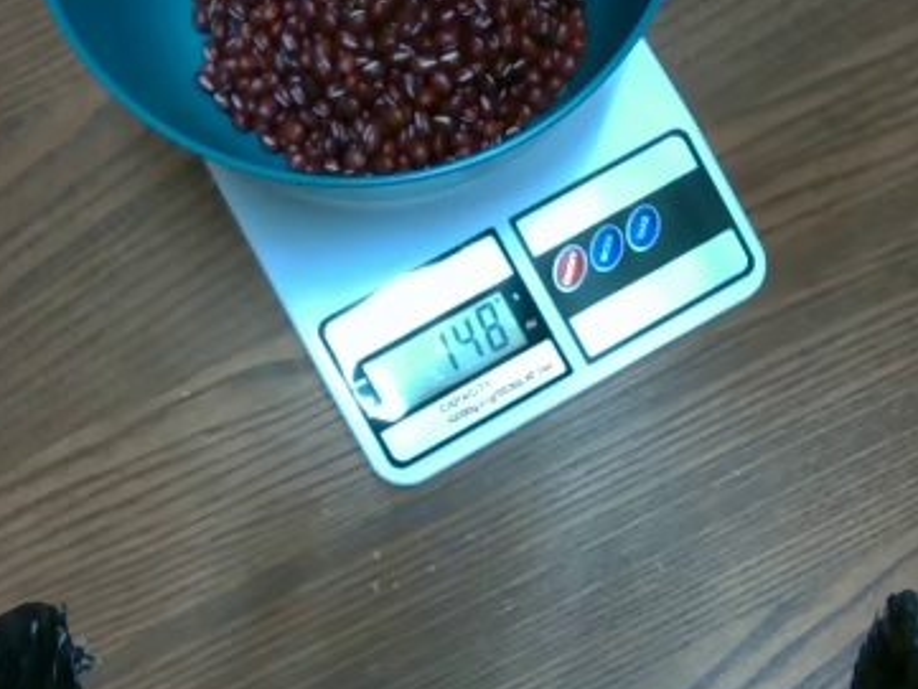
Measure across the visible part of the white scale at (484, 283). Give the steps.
Actual span ≈ 15.1 cm
Edge pixels: (298, 334), (692, 122)
Span in pixels = √((692 - 298)² + (334 - 122)²) = 447 px
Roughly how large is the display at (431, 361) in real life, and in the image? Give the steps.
Actual span ≈ 5.2 cm
Edge pixels: (376, 391), (515, 316)
Span in pixels = √((515 - 376)² + (391 - 316)²) = 158 px
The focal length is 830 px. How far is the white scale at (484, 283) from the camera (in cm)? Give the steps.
Distance = focal length · actual span / span in pixels = 830 · 15.1 / 447 = 28.0 cm
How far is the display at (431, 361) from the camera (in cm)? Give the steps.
Distance = focal length · actual span / span in pixels = 830 · 5.2 / 158 = 27.3 cm
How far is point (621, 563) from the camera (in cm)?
28.6
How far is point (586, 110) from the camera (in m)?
0.280
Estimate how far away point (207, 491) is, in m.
0.287
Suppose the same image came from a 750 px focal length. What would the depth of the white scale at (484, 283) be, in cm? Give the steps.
Distance = focal length · actual span / span in pixels = 750 · 15.1 / 447 = 25.3 cm
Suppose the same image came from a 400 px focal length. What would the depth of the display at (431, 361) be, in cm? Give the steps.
Distance = focal length · actual span / span in pixels = 400 · 5.2 / 158 = 13.2 cm
